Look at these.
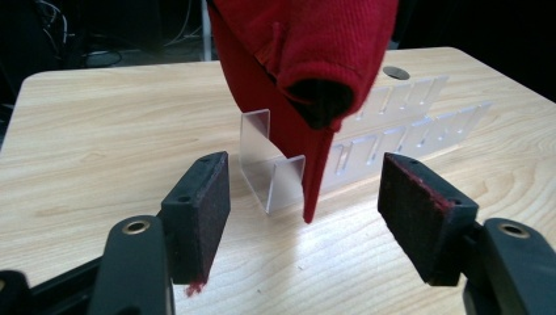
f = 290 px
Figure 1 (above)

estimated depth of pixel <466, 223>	0.070 m
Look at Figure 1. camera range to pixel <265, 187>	0.330 m
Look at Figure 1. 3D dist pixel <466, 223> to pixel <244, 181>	0.289 m
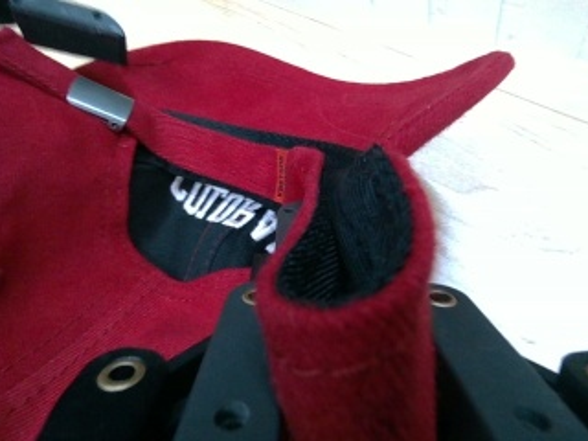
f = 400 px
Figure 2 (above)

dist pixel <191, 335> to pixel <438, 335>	0.137 m
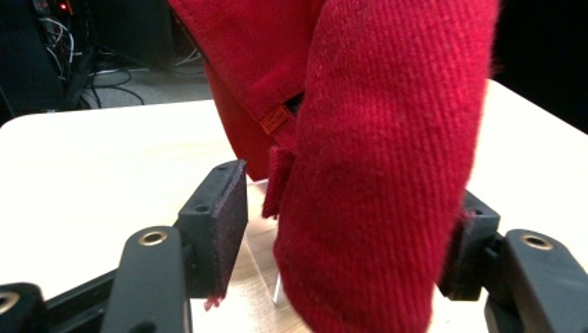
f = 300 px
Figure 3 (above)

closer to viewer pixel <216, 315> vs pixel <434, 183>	pixel <434, 183>
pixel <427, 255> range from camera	0.077 m
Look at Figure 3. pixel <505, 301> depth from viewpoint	0.066 m
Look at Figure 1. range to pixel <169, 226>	0.071 m
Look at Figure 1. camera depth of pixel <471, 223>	0.070 m
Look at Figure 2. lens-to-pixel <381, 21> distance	0.262 m
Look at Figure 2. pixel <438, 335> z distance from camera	0.068 m
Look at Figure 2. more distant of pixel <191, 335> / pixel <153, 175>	pixel <153, 175>
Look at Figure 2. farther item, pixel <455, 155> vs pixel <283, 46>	pixel <283, 46>
